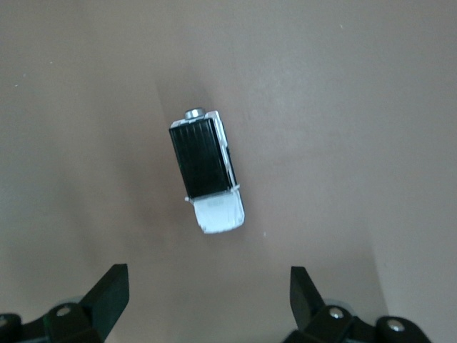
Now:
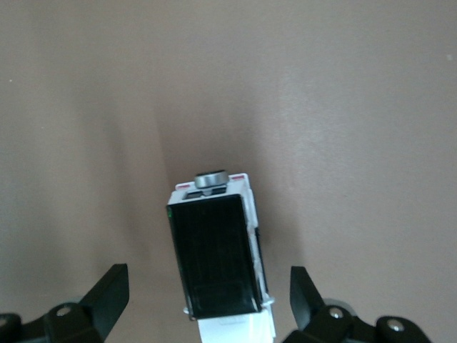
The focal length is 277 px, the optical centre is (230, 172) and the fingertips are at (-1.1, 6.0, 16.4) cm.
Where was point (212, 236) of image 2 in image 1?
[197, 143]
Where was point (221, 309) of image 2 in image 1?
[206, 189]
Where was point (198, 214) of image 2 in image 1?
[188, 132]
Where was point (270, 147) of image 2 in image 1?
[232, 94]
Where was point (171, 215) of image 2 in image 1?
[172, 134]
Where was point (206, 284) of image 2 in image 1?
[196, 174]
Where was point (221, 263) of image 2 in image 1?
[203, 159]
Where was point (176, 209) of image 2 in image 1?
[174, 130]
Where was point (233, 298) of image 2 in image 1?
[213, 182]
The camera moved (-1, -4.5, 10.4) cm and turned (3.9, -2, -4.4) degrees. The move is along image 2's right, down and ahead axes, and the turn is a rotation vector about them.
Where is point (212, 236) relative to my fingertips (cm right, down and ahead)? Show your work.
In image 1: (197, 143)
Lens distortion: small
With the camera's turn undone = (197, 143) rotated by (-3.9, 2, 4.4) degrees = (208, 160)
Shift in y = 160 - 236 = -76 px
Pixels from centre = 160 - 172 = -12 px
Depth = (focal length * move down - pixels from centre * move ahead) / shift = (277 * (-4.5) - (-12) * 10.4) / (-76) = (-1246.5 - (-124.8)) / (-76) = -1121.7 / (-76) = 14.8 cm
Right of the camera = (x - centre x) * depth / focal length = (212 - 230) * 14.8 / 277 = -1.0 cm
Down from the camera = (y - centre y) * depth / focal length = (236 - 172) * 14.8 / 277 = 3.4 cm
Offset = (right, down, depth) - fingertips = (-1.0, 3.4, 14.8) - (-1.1, 6.0, 16.4) = (0.1, -2.6, -1.6) cm
Would closing now pinch that exact spot? no
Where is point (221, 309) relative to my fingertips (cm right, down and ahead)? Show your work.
In image 1: (206, 189)
Lens distortion: small
With the camera's turn undone = (206, 189) rotated by (-3.9, 2, 4.4) degrees = (214, 206)
Shift in y = 206 - 309 = -103 px
Pixels from centre = 206 - 172 = 34 px
Depth = (focal length * move down - pixels from centre * move ahead) / shift = (277 * (-4.5) - 34 * 10.4) / (-103) = (-1246.5 - 353.6) / (-103) = -1600.1 / (-103) = 15.5 cm
Right of the camera = (x - centre x) * depth / focal length = (221 - 230) * 15.5 / 277 = -0.5 cm
Down from the camera = (y - centre y) * depth / focal length = (309 - 172) * 15.5 / 277 = 7.7 cm
Offset = (right, down, depth) - fingertips = (-0.5, 7.7, 15.5) - (-1.1, 6.0, 16.4) = (0.6, 1.7, -0.9) cm
Would closing now pinch that exact spot? maybe
